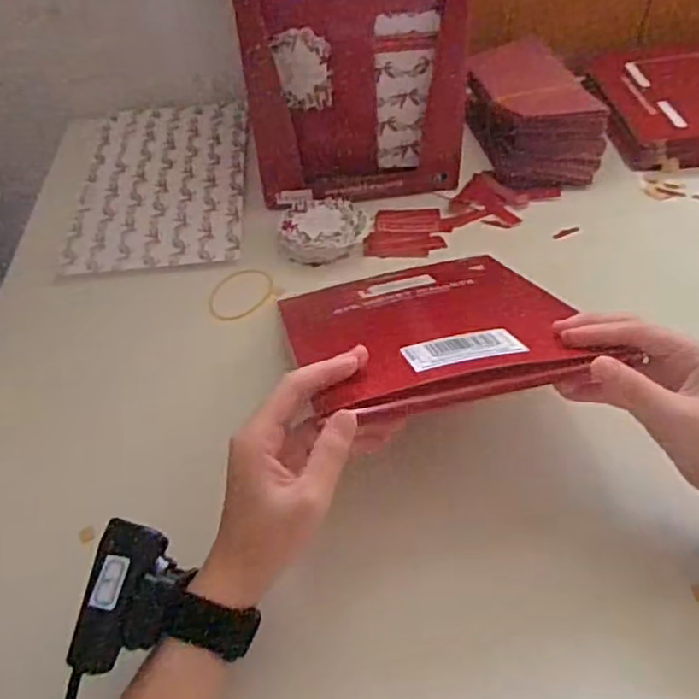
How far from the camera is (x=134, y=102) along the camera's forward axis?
0.838 metres

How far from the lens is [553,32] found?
0.830 meters

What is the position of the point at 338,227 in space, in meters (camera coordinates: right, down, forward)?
(-0.010, -0.112, 0.605)

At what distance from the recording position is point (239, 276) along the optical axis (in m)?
0.601

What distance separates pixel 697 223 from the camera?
623 mm

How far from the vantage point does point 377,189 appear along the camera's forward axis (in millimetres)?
675

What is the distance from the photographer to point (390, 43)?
590 mm

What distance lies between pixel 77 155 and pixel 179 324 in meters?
0.317

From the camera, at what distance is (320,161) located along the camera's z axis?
651mm

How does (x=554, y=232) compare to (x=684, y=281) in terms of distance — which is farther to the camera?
(x=554, y=232)

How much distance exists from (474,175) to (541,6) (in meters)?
0.291

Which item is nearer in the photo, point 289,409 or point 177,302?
point 289,409

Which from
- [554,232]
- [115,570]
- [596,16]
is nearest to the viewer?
[115,570]

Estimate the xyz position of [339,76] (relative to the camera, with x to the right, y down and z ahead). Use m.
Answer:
(-0.009, -0.255, 0.611)

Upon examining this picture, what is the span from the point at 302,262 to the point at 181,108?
0.346 metres

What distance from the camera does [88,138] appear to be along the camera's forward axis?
2.536 ft

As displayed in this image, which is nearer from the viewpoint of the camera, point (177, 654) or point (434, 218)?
point (177, 654)

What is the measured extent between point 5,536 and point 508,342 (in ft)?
1.152

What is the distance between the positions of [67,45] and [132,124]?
12.4 centimetres

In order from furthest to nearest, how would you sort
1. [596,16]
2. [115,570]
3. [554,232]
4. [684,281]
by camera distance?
[596,16]
[554,232]
[684,281]
[115,570]

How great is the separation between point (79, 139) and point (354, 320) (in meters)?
0.490

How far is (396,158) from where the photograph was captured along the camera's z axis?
2.173ft

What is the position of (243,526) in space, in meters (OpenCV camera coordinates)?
(-0.055, 0.092, 0.341)
